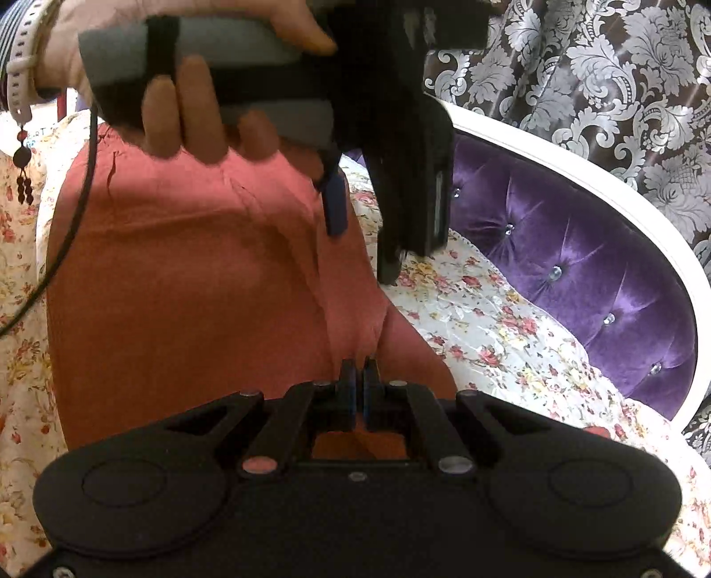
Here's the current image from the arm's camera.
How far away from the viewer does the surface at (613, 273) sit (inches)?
~11.5 in
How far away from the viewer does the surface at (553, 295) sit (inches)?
~13.4 in
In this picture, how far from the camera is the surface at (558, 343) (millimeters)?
~333 mm
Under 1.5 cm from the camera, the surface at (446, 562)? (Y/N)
N
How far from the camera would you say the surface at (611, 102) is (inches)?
~10.6 in
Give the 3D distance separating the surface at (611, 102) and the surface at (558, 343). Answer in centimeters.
~31.2 cm
